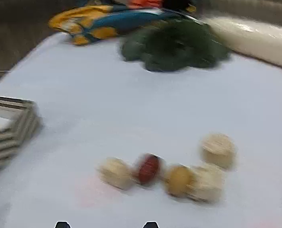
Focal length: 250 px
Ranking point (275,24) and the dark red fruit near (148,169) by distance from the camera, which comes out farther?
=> Point (275,24), it's more distant.
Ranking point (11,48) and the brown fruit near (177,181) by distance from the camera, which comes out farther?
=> Point (11,48), it's more distant.
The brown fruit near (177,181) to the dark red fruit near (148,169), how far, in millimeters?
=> Somewhere around 29mm.
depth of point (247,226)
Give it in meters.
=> About 0.163m from the camera.
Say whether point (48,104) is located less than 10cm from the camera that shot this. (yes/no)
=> no
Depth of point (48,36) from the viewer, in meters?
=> The camera is 0.826m from point (48,36).
